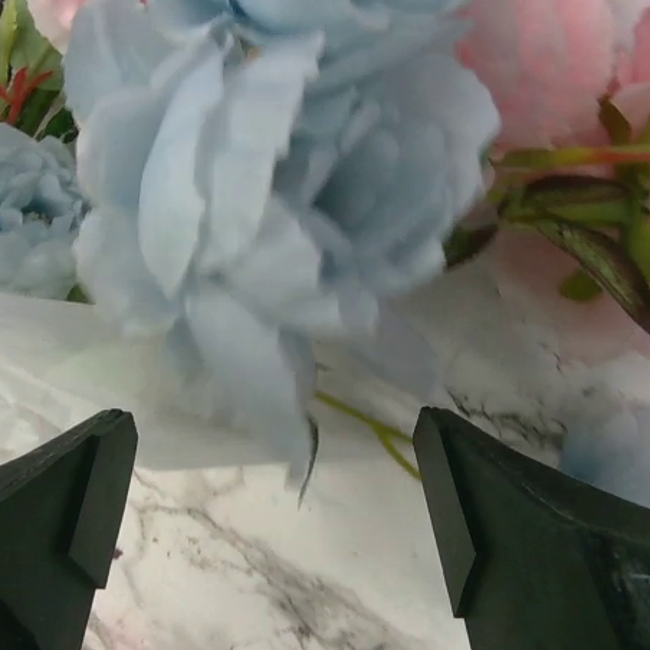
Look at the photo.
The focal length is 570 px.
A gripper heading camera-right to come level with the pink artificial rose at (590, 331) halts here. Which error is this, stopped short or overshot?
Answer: stopped short
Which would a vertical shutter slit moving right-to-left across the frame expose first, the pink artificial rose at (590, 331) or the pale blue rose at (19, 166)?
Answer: the pink artificial rose
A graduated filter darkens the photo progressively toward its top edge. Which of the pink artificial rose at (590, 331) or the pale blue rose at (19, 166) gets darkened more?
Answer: the pale blue rose
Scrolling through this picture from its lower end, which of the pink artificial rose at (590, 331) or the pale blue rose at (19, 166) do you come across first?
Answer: the pink artificial rose
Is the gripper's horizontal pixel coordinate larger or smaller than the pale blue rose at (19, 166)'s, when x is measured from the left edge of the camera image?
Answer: larger
